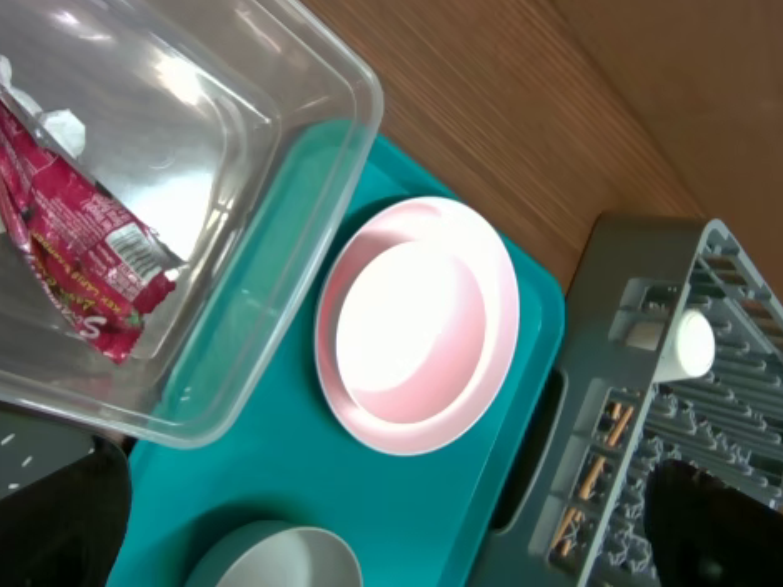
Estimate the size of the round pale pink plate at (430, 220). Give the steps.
True size ≈ 18.3 cm
Edge pixels: (417, 199), (417, 454)
Size in pixels = 454 − 199 = 255 px
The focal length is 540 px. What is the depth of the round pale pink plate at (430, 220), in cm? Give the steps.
Distance = focal length × true size ÷ size in pixels = 540 × 18.3 ÷ 255 = 38.8 cm
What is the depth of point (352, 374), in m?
0.378
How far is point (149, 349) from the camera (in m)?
0.297
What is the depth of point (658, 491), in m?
0.092
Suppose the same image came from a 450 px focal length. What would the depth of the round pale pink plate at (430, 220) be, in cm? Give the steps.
Distance = focal length × true size ÷ size in pixels = 450 × 18.3 ÷ 255 = 32.3 cm
